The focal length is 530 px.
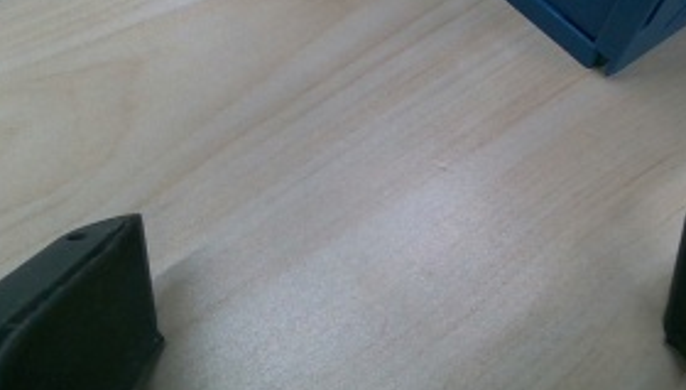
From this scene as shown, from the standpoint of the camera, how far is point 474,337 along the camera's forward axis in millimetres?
94

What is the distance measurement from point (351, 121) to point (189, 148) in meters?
0.035

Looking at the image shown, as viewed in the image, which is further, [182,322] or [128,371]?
[182,322]

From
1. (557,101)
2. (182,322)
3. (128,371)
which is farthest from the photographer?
(557,101)

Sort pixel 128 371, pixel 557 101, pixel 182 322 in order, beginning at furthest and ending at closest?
1. pixel 557 101
2. pixel 182 322
3. pixel 128 371

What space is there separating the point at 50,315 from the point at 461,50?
0.331ft

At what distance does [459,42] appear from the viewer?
126mm

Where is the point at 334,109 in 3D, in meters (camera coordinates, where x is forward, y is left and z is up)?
(0.118, 0.002, 0.019)

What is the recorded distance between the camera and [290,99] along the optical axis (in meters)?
0.119

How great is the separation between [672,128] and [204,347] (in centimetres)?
10.7

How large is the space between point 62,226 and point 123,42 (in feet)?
0.158

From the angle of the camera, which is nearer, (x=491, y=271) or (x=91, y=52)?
(x=491, y=271)

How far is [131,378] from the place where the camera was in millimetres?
77

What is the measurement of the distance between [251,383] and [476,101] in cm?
7.5

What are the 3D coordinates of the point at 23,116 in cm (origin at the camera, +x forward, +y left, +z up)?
(11.9, 7.1, 1.7)

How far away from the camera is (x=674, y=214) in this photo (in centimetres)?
10.4

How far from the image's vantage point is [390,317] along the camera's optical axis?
0.316ft

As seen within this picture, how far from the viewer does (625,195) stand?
0.106m

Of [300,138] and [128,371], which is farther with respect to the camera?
[300,138]

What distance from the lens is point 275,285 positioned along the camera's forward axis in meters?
0.100

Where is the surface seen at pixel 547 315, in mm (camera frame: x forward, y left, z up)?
(96, -37, -22)

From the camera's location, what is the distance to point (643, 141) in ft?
0.368

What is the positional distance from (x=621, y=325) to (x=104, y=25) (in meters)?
0.132
